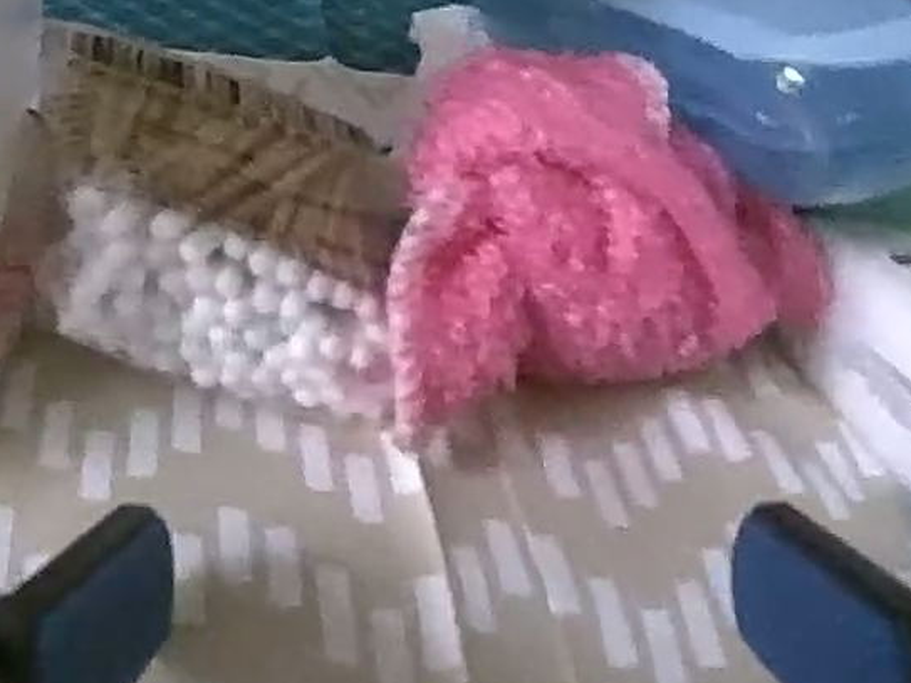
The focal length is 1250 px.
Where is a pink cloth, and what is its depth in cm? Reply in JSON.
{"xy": [574, 239], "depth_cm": 18.9}
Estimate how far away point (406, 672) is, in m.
0.157
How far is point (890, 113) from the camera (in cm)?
20.0
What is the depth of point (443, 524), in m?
0.182
